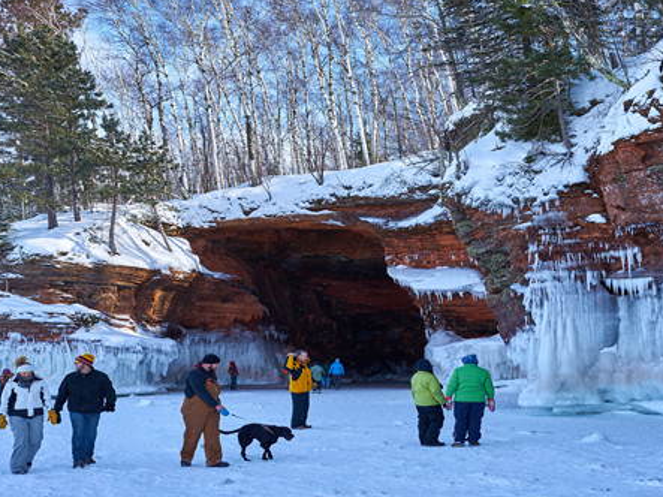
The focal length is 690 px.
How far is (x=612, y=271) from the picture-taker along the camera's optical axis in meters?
16.5

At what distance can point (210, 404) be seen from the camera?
8046mm

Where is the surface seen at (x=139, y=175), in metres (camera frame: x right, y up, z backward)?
(-7.31, 2.79, -26.68)

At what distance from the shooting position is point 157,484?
676 centimetres

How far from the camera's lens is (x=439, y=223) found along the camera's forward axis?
23202mm

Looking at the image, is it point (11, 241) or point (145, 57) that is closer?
point (11, 241)

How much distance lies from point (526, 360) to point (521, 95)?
277 inches

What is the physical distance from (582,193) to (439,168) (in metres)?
7.33

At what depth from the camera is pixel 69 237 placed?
2601 centimetres

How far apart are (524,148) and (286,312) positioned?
17.4 m

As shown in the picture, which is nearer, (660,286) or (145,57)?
(660,286)

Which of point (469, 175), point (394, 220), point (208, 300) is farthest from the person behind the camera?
point (208, 300)

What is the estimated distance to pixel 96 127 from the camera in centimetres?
3020

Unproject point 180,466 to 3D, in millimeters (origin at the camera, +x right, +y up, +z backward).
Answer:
(-1712, -2474, -7974)

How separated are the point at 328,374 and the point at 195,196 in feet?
31.2

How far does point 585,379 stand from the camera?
16.3 meters

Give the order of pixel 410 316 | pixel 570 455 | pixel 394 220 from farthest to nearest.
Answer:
pixel 410 316 > pixel 394 220 > pixel 570 455

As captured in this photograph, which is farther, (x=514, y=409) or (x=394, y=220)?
(x=394, y=220)

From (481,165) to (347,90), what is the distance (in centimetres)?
1172

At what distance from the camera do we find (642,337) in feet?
51.7

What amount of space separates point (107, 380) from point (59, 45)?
22539mm

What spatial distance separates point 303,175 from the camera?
2645 centimetres

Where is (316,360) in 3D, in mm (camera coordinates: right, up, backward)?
(-702, -5395, -33607)
